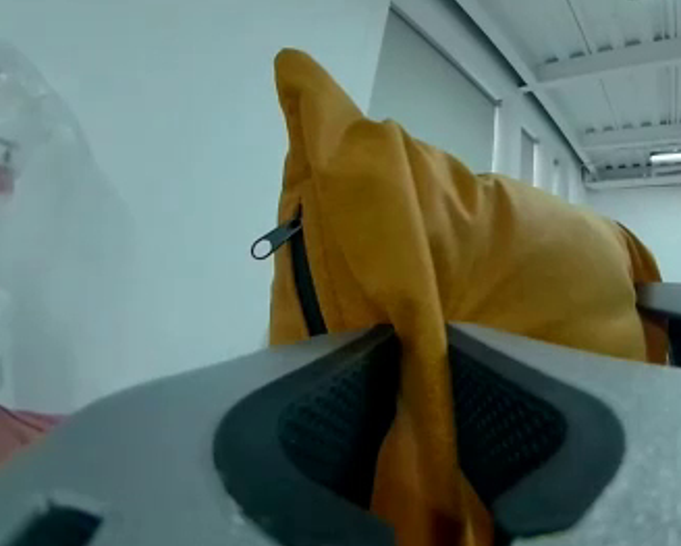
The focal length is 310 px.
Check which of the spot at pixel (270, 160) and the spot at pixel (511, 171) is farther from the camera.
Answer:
The spot at pixel (511, 171).
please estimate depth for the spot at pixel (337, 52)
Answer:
The spot at pixel (337, 52) sits about 1101 mm away.
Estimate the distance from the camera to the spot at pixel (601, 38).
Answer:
Depth: 1394 mm.
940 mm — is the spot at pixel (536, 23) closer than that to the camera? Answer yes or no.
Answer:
No.
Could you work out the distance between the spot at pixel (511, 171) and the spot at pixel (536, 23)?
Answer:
1258 mm
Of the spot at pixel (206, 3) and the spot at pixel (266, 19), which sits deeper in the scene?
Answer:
The spot at pixel (266, 19), it's more distant.
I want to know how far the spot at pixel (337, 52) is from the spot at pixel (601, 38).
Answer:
Best guess: 2205 mm.
